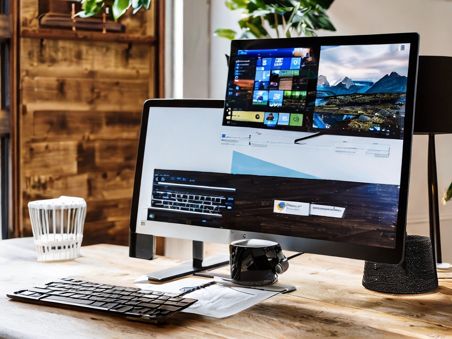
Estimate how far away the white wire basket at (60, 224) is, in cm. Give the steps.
Endpoints: (60, 196), (60, 260)
Actual size ≈ 18.2 cm
Size in the image = 260 - 196 = 64 px
Focal length ≈ 510 px
Depth = focal length · actual size / size in the image = 510 · 18.2 / 64 = 145.0 cm
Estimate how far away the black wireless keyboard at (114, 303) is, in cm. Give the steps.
Endpoints: (7, 294), (196, 301)
Actual size ≈ 36.2 cm
Size in the image = √((196 - 7)² + (301 - 294)²) = 189 px
Depth = focal length · actual size / size in the image = 510 · 36.2 / 189 = 97.7 cm
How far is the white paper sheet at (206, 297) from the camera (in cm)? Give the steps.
Endpoints: (136, 278), (263, 300)
Actual size ≈ 26.4 cm
Size in the image = √((263 - 136)² + (300 - 278)²) = 129 px
Depth = focal length · actual size / size in the image = 510 · 26.4 / 129 = 104.4 cm
